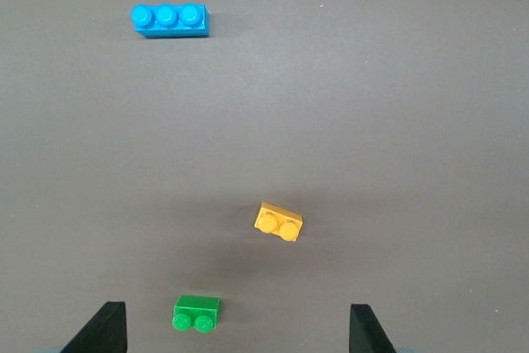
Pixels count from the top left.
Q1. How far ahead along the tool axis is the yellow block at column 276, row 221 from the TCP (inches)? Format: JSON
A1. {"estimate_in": 13.9}

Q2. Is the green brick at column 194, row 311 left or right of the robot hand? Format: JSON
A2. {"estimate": "left"}

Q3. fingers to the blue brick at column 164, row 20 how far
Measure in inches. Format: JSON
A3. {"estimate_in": 16.7}

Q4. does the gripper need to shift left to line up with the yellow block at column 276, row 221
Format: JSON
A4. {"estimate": false}

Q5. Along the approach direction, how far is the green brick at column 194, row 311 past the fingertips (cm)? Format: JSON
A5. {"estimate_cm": 36.8}

